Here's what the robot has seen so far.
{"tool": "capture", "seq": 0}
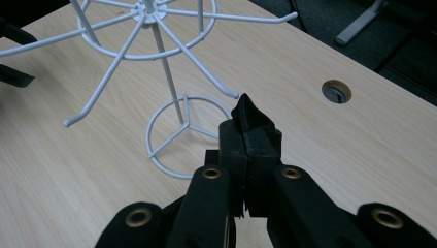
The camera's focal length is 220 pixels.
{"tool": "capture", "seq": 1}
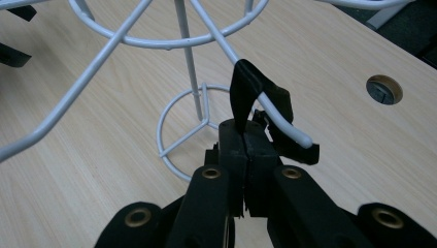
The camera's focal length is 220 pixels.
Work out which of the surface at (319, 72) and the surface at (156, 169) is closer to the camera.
The nearer one is the surface at (156, 169).
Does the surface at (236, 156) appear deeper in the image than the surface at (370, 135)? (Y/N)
N.
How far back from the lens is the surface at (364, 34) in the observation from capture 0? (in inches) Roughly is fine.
The surface at (364, 34) in the observation from capture 0 sits about 54 inches away.
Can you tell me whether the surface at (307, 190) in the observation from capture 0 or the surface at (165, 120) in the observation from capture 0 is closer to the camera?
The nearer one is the surface at (307, 190) in the observation from capture 0.
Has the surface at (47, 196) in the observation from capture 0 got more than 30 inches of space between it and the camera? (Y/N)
N.
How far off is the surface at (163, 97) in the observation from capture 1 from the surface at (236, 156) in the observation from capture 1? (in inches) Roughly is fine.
10 inches or so.
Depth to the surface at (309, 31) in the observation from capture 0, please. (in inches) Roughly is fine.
Roughly 54 inches from the viewpoint.
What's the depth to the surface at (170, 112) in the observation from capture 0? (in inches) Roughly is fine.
It's 14 inches away.
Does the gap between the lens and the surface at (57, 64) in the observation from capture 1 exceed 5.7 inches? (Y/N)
Y.
